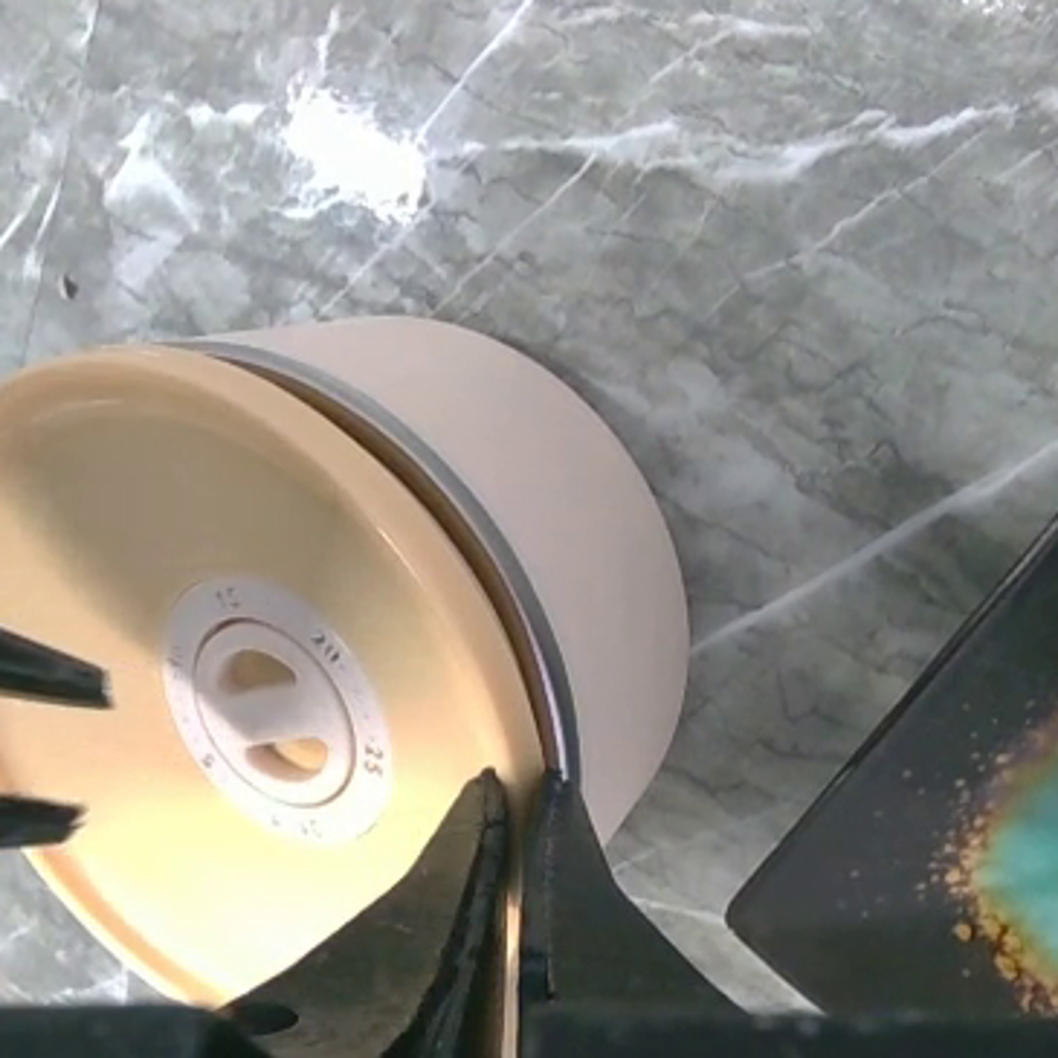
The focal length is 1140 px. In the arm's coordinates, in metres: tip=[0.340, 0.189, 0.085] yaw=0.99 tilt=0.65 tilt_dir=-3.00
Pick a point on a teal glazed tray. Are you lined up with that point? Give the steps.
Teal glazed tray: at (1015, 856)
Going straight down, the gripper lands at: (618, 716)
Error right in the picture ≈ 0.058 m
Error up in the picture ≈ -0.024 m
Picture right, in the arm's axes = (cos(yaw), sin(yaw)) = (cos(0.99), sin(0.99)) = (0.549, 0.836)
Picture up, in the arm's axes = (-sin(yaw), cos(yaw)) = (-0.836, 0.549)
Move = error right × picture right + error up × picture up = 0.058 × (0.549, 0.836) + (-0.024) × (-0.836, 0.549) = (0.052, 0.035) m
Target = tip + move = (0.340, 0.189) + (0.052, 0.035) = (0.392, 0.224) m
Length of the move = √(0.052² + 0.035²) = 0.063 m
Lined up (within 0.02 m)? 0.063 ≥ 0.02, so no
